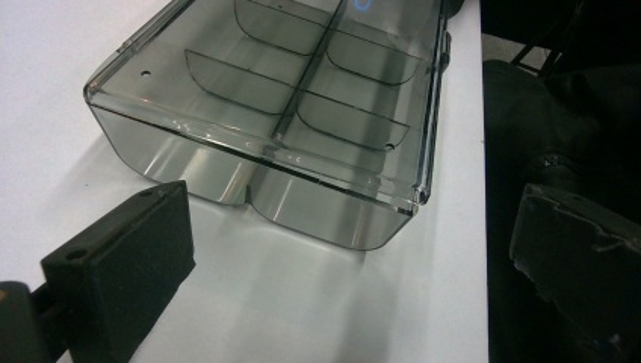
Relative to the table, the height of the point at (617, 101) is 2.4 cm.
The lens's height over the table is 13.9 cm.
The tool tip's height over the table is 4.3 cm.
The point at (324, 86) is 0.0 cm above the table.
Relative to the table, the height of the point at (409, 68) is 1.9 cm.
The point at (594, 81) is 1.7 cm above the table.
